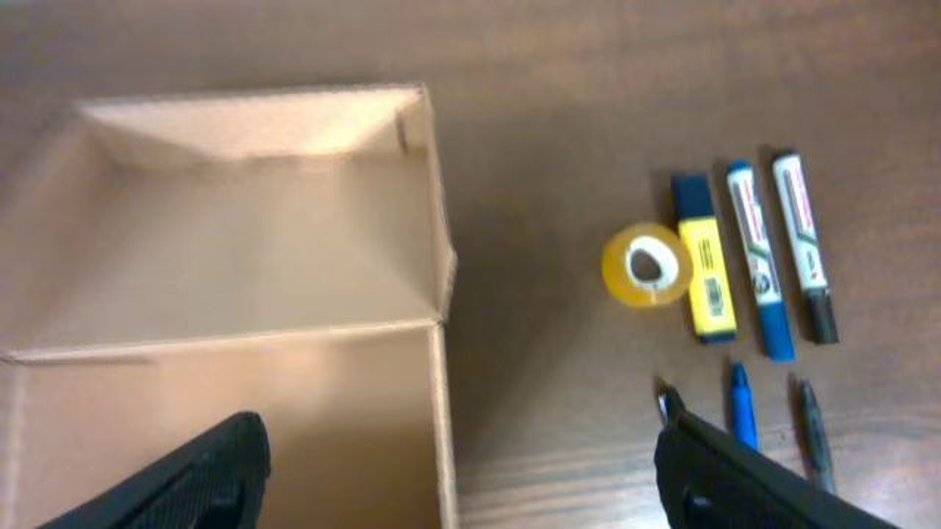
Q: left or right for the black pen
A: Relative to the end effector, the black pen falls on the right.
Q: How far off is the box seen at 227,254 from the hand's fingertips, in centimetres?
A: The straight-line distance between the gripper tips and the box is 20.7 cm.
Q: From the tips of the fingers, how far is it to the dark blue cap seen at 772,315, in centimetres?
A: From the fingertips, the distance to the dark blue cap seen at 772,315 comes to 30.4 cm.
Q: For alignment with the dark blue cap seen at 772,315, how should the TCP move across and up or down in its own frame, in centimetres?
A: Aligning the claw with the dark blue cap seen at 772,315 in the tool frame takes 20.4 cm right and 9.9 cm down.
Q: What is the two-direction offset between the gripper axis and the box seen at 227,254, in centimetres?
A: To line the gripper up with the box seen at 227,254 in its own frame, it should move 13.0 cm left and 3.4 cm down.
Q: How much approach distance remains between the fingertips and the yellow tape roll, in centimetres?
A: The approach-axis offset between the TCP and the yellow tape roll is 22.6 cm.
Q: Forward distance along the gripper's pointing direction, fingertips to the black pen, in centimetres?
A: The gripper's remaining advance to be level with the black pen is 15.8 cm.
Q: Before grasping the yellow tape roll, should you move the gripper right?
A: Yep
